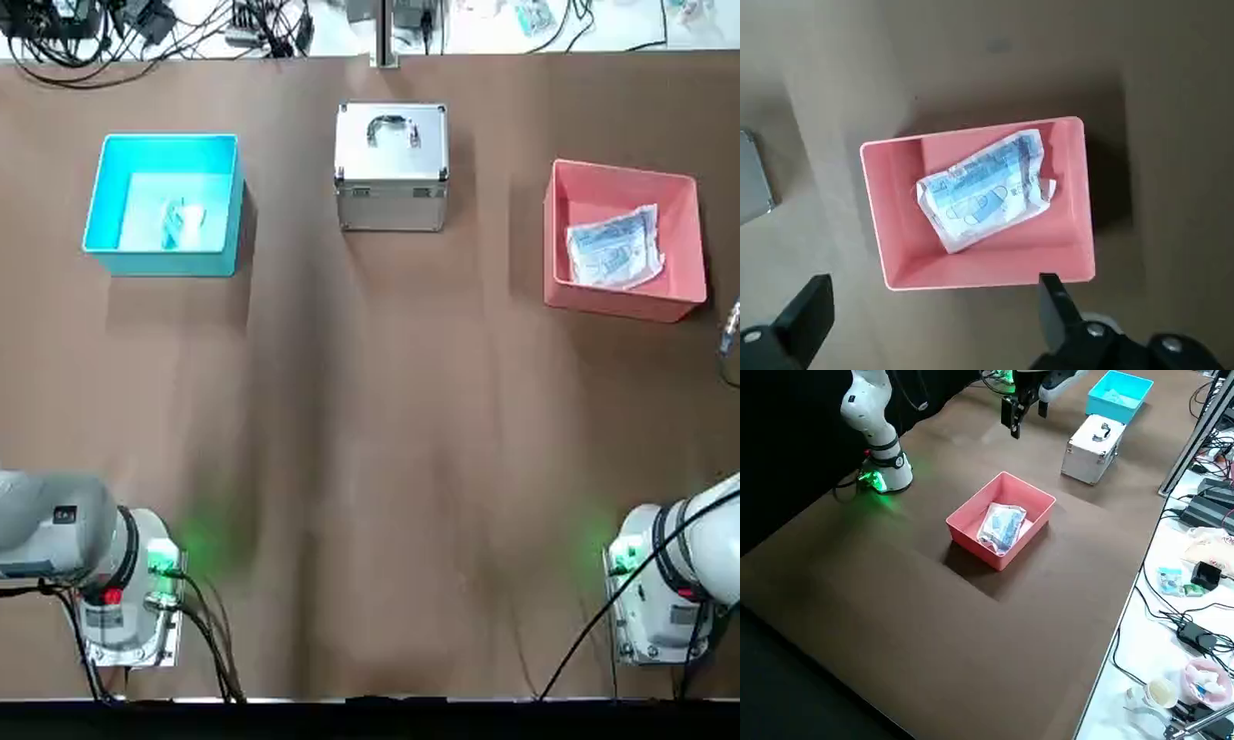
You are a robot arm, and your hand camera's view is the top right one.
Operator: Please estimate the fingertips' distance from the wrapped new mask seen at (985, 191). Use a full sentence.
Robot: Right now, the wrapped new mask seen at (985, 191) is 43.0 centimetres from the gripper tips.
